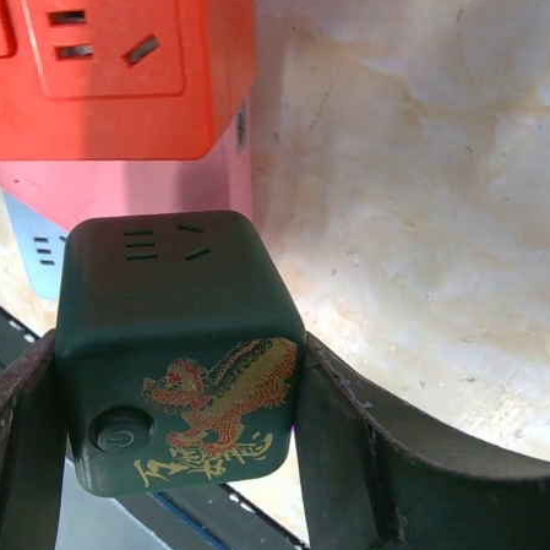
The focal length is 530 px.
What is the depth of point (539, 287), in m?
0.160
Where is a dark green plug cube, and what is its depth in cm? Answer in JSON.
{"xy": [178, 341], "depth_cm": 11.2}
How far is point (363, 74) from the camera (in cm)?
16.2
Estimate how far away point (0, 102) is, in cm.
11.3
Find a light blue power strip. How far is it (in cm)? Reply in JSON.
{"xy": [41, 237], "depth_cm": 25.2}
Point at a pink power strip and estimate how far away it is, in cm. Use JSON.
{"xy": [74, 191], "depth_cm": 19.4}
